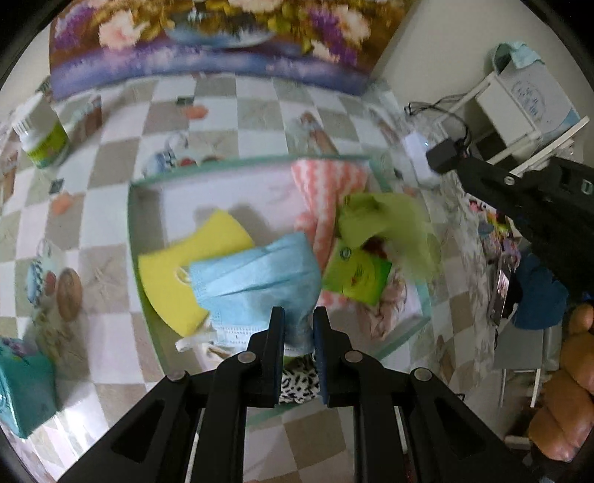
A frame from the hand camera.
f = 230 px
Input: If the two vertical halves of the frame changed places, would the part of the green cloth at [394, 217] be found to the right of the centre line?
Output: no
Input: A person facing toward the camera: which side of the green packet at [355, 274] is the blue face mask on for them, right or left?
Output: right
Input: Which side of the image centre has room free of the green cloth at [394, 217], right or left?
Output: left
Input: If the arm adds an item to the right end of the row formed by the blue face mask and the green packet at [355, 274], which one does it go next to, the blue face mask or the green packet at [355, 274]?
Output: the green packet
